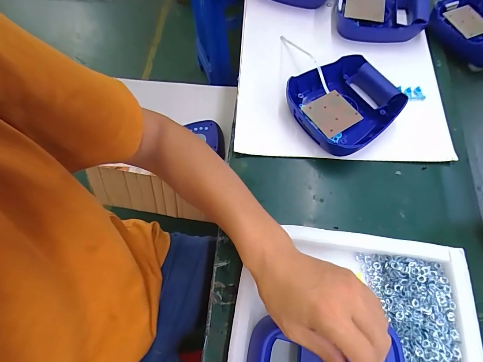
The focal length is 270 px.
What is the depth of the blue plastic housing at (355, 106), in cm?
47.2
